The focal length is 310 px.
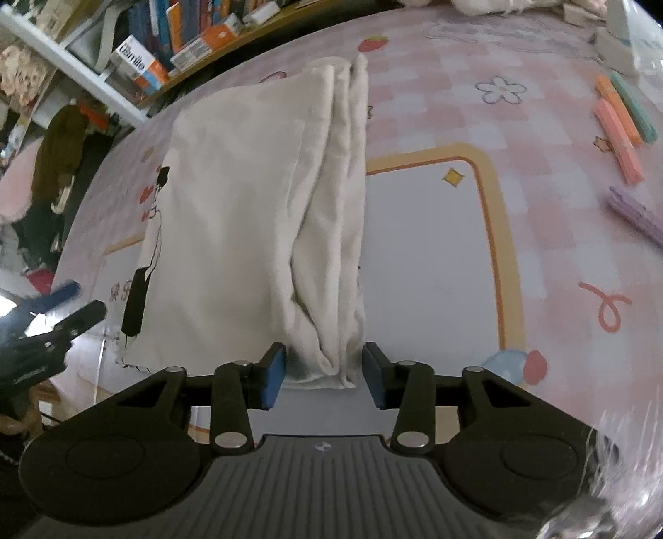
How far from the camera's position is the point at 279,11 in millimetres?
370

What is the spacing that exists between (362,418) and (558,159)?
202 millimetres

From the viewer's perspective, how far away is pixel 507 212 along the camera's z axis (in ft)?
0.510

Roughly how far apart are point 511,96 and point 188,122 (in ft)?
1.158

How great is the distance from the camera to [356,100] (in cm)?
22.5

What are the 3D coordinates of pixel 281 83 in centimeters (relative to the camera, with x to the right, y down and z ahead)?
(-3.9, -19.6, 26.8)

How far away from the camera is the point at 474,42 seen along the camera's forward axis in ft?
0.704

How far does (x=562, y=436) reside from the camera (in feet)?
0.153

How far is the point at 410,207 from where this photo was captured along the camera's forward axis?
7.33 inches

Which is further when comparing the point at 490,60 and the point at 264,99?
the point at 264,99

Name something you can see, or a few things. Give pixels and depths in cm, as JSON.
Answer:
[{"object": "folded white shirt", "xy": [249, 199], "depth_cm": 22.3}, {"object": "pink mat", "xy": [539, 137], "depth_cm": 15.8}]

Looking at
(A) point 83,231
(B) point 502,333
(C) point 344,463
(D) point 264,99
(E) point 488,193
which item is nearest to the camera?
(C) point 344,463

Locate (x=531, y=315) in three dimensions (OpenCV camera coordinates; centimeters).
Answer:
(10.8, 1.9, 13.1)

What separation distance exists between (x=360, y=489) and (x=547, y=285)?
14.6 cm

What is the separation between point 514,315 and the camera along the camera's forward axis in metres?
0.136

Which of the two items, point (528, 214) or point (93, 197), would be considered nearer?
point (528, 214)

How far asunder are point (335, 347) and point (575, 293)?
0.429 feet

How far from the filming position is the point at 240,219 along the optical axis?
0.219m
